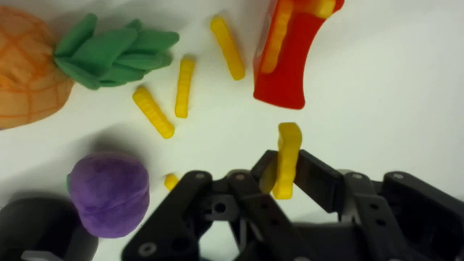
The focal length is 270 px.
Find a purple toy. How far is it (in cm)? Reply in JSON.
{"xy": [110, 195], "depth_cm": 22.3}
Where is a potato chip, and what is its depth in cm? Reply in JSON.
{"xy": [288, 140], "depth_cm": 14.7}
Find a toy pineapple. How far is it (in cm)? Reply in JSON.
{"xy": [32, 72], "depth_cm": 16.5}
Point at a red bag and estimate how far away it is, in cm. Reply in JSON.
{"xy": [286, 80], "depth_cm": 18.7}
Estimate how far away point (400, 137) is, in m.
0.29
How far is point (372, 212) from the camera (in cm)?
9.3
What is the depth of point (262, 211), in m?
0.10
